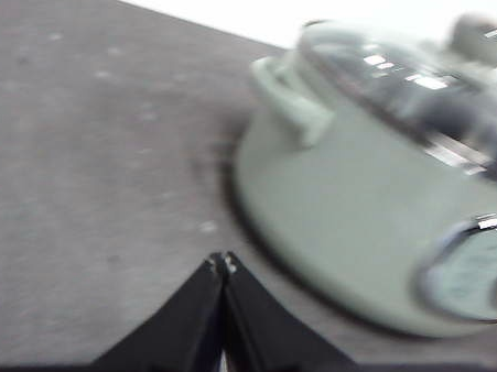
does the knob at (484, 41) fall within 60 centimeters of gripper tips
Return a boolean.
True
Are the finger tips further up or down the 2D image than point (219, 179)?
Down
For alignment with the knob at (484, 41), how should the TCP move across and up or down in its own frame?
Right: 17.4 centimeters, up: 3.4 centimeters
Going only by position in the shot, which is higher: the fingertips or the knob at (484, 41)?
The knob at (484, 41)
